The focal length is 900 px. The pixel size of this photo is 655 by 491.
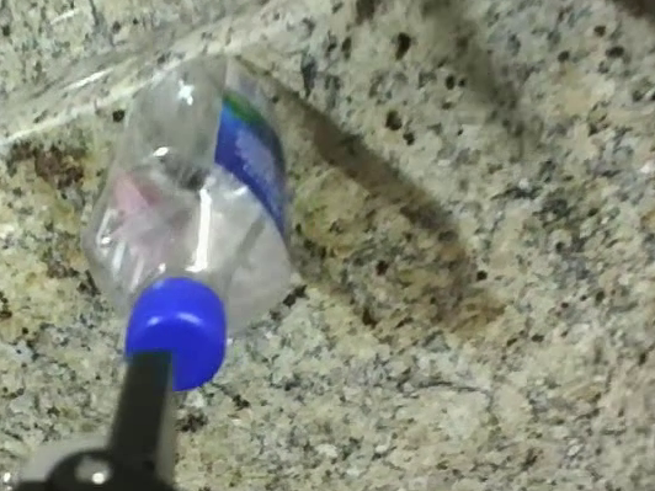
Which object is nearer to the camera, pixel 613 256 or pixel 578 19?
pixel 578 19

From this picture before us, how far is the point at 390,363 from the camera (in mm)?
493

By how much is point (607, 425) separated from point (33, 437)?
0.33 meters

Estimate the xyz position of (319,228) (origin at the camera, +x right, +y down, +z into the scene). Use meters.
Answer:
(-0.005, -0.008, 0.450)

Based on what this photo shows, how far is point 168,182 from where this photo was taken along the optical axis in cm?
30.0

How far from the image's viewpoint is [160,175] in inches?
12.01

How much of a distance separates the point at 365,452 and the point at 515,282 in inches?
5.31

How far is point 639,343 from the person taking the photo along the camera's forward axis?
498mm

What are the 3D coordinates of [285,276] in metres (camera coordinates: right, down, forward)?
(-0.015, 0.011, 0.310)

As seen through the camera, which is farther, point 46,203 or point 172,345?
point 46,203

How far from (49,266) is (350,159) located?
0.16 metres

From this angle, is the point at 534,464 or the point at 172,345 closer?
the point at 172,345

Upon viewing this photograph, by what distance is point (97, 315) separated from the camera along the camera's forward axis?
1.524 ft

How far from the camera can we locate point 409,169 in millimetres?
439

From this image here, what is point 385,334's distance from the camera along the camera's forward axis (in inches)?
19.05

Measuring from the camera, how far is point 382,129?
16.84 inches

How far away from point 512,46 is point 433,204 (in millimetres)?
82

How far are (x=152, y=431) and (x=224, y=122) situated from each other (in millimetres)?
214

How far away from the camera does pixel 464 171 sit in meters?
0.44

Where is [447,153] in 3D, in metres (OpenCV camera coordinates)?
(0.056, -0.043, 0.437)

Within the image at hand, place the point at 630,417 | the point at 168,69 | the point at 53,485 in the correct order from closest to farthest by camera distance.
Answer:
the point at 53,485 → the point at 168,69 → the point at 630,417

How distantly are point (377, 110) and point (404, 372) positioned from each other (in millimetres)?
152

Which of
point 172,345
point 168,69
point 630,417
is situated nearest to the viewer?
point 172,345
